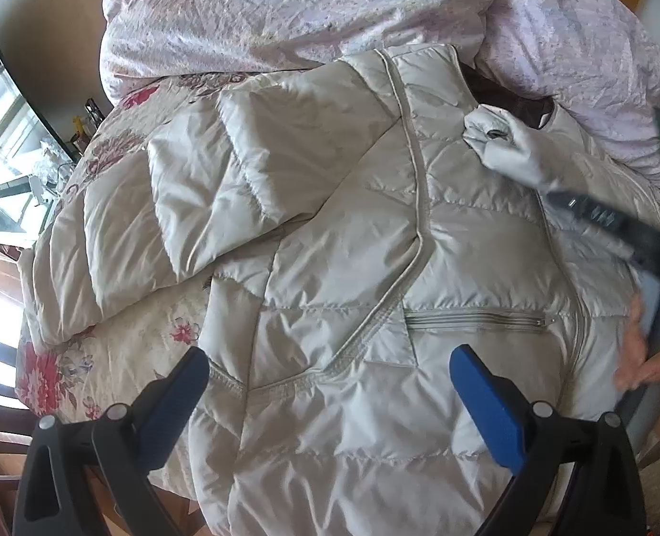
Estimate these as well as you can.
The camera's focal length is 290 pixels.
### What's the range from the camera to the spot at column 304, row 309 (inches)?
7.6

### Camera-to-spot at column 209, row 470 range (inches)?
5.7

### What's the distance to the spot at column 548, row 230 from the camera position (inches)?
8.9

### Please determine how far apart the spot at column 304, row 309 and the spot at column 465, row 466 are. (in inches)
6.0

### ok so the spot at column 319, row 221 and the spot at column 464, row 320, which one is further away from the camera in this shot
spot at column 319, row 221

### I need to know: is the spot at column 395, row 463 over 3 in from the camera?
Yes

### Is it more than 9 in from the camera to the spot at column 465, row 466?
No

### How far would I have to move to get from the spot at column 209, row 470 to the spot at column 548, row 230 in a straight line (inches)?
13.7

